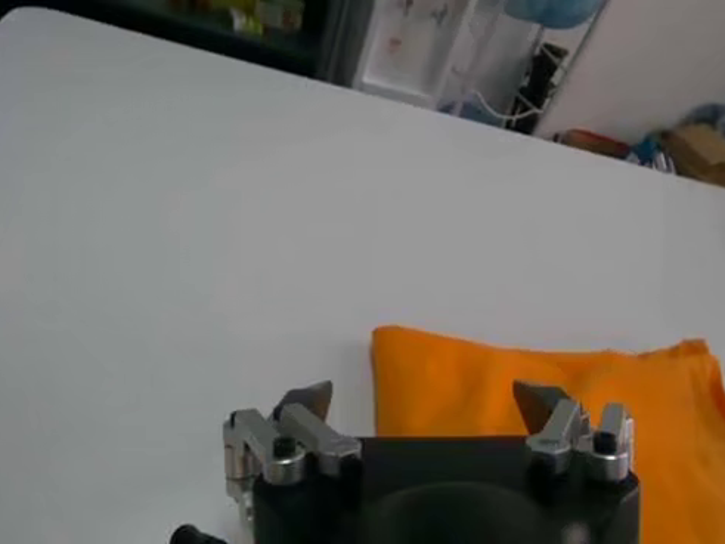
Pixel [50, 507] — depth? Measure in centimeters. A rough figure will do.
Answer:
20 cm
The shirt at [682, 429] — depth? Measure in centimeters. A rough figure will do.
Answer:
31 cm
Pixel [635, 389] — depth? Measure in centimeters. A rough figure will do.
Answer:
33 cm
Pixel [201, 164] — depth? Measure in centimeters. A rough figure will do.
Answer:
38 cm
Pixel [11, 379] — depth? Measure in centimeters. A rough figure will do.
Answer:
23 cm
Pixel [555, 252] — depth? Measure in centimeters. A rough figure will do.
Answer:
45 cm
